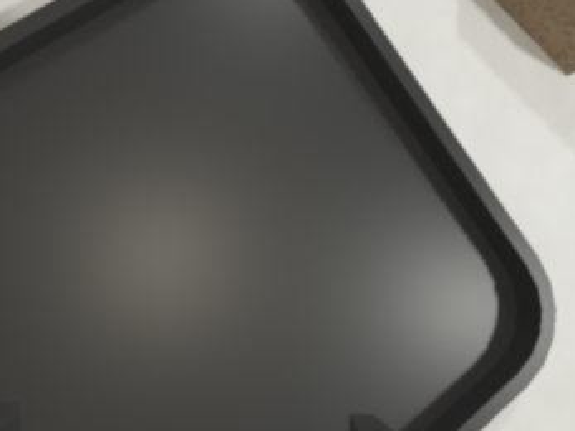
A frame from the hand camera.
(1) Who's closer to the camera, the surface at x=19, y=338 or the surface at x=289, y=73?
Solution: the surface at x=19, y=338
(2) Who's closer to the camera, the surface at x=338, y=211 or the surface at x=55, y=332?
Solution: the surface at x=55, y=332
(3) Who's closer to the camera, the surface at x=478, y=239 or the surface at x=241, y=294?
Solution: the surface at x=241, y=294
